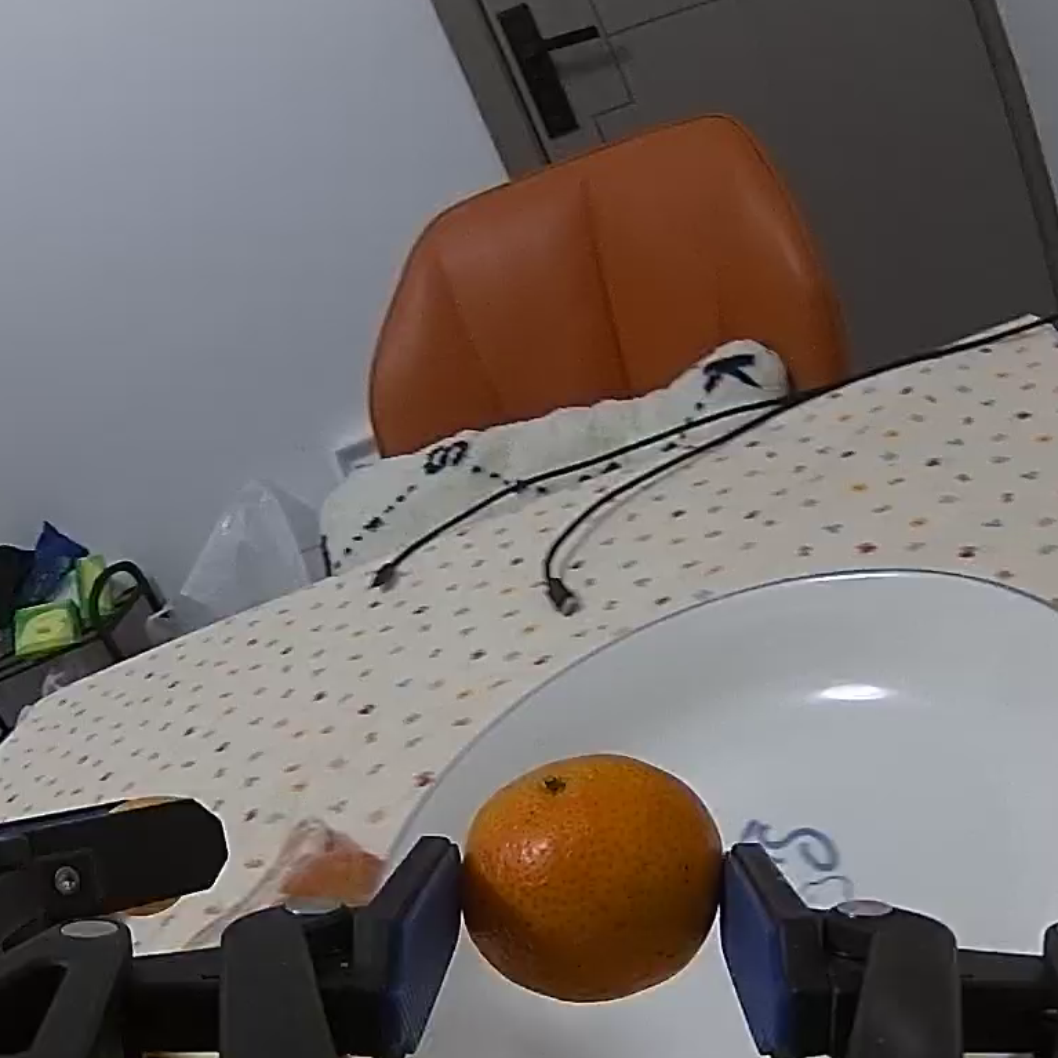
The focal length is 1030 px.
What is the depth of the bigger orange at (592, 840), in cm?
13.8
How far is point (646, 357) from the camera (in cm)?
93.3
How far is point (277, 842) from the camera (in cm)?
39.1
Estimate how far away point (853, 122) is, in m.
1.55
